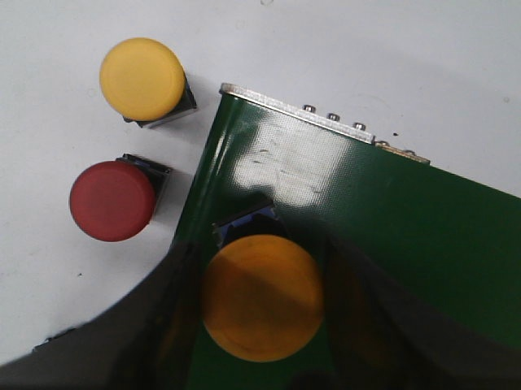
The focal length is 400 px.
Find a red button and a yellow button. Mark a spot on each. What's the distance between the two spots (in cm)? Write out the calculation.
Red button: pixel (112, 197), depth ≈ 18.8 cm
Yellow button: pixel (142, 75), depth ≈ 18.7 cm
Difference across the image ≈ 5.9 cm
Depth difference = 18.8 − 18.7 = 0.1 cm
Distance = √(difference across the image² + depth difference²) = √(5.9² + 0.1²) = 5.9 cm
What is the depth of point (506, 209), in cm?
21.3
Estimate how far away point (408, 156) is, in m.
0.21
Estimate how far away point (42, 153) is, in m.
0.26
